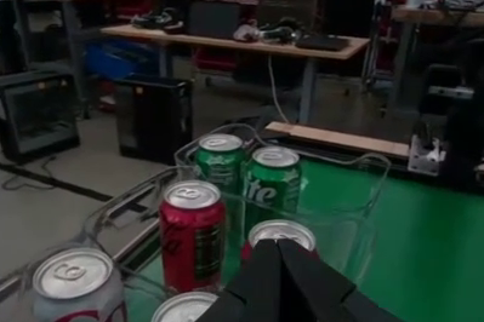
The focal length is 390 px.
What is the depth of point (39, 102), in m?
2.589
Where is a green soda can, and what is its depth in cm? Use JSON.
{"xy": [221, 156], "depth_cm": 49.0}
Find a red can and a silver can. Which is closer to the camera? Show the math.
Red can: pixel (193, 206), depth: about 37.1 cm
Silver can: pixel (80, 312), depth: about 26.8 cm
Depths: 26.8 < 37.1
Closer to the camera: silver can
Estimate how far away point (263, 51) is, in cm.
242.0
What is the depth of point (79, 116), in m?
3.481
